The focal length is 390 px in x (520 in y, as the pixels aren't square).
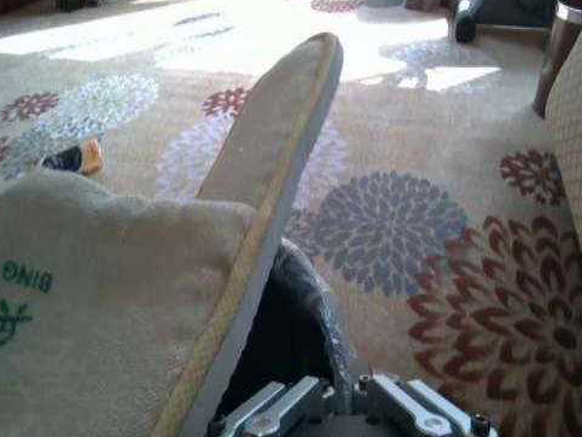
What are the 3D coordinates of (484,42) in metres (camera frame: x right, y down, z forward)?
(0.838, -0.568, 1.678)

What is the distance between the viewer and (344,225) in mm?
945

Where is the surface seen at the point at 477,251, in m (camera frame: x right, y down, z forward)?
(0.412, 0.055, 0.843)

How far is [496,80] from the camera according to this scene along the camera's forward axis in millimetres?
1419

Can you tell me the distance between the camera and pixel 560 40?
43.72 inches

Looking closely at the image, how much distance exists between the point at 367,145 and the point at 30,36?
204.2 cm

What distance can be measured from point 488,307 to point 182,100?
3.910 feet

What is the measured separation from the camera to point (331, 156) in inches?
45.71

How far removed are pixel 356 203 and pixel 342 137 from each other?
0.28 metres

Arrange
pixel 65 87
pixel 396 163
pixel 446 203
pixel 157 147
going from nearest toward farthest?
pixel 446 203, pixel 396 163, pixel 157 147, pixel 65 87

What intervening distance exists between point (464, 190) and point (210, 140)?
0.77m

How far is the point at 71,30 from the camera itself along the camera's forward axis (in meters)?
2.27

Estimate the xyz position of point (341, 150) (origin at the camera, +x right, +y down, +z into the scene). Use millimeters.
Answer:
(151, -151, 1178)

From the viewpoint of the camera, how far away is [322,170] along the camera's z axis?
1112 mm

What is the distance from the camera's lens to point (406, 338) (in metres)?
0.71

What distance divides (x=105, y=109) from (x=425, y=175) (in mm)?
1162

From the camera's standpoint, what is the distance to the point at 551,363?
0.65m

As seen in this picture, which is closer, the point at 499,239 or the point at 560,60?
the point at 499,239

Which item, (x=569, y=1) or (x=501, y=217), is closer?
(x=501, y=217)

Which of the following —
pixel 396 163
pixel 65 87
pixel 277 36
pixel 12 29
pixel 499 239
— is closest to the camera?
pixel 499 239

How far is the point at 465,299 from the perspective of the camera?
75.7 centimetres

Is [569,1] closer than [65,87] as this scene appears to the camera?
Yes

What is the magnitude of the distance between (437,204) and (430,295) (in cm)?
25.4
